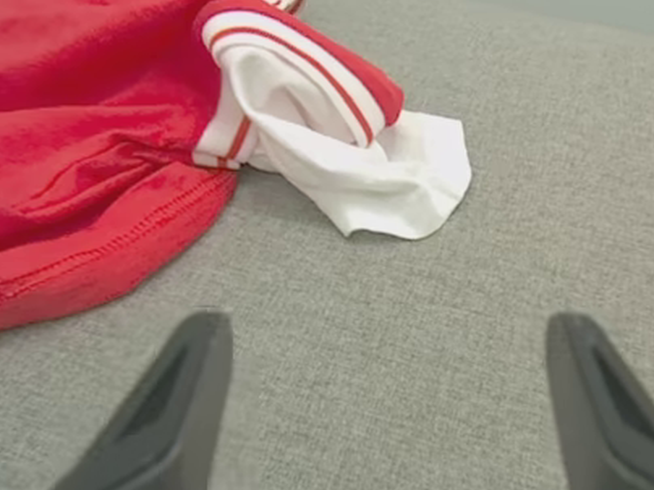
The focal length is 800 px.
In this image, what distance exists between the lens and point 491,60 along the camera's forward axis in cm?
38.4

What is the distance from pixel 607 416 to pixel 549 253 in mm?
188

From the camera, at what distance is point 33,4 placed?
34.0 centimetres

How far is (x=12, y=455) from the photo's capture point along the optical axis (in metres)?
0.210

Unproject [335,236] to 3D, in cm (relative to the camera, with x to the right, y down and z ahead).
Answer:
(0.3, -0.2, 27.4)

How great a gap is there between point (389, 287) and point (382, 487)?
0.073m

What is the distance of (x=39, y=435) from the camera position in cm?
21.4

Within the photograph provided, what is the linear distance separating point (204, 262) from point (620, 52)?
26.2 centimetres

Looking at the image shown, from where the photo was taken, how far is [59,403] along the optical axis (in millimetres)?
221

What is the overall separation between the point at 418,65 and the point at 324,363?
0.193 meters

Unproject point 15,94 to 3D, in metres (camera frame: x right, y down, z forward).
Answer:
(-0.116, -0.056, 0.304)

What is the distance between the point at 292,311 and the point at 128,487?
168 mm

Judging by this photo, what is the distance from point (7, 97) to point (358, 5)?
199 mm

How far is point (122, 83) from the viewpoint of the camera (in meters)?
0.301

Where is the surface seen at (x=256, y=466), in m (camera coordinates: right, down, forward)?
(-0.018, 0.059, 0.207)

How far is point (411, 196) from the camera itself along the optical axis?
273mm

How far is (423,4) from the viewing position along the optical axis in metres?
0.436

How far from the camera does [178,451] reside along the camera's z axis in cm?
8.5
